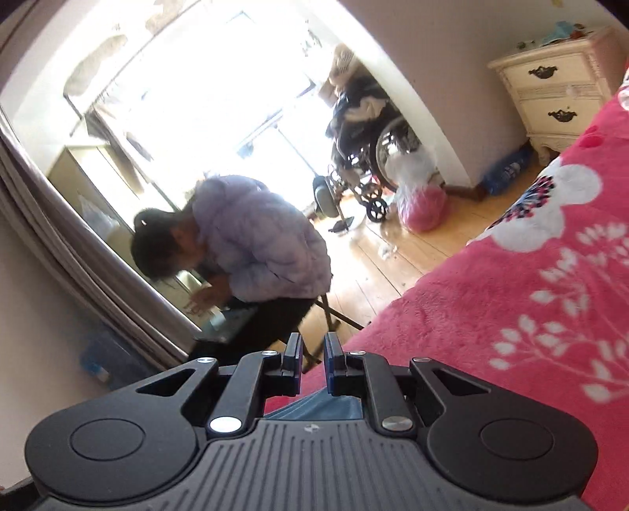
| nearest to cam (the spot at [181, 114]|the spot at [348, 257]) | The spot at [348, 257]. |
| the spot at [181, 114] ↔ the spot at [318, 136] distance | 144.0cm. |
| line length the spot at [348, 257] to the spot at [231, 247] | 108.3cm. |
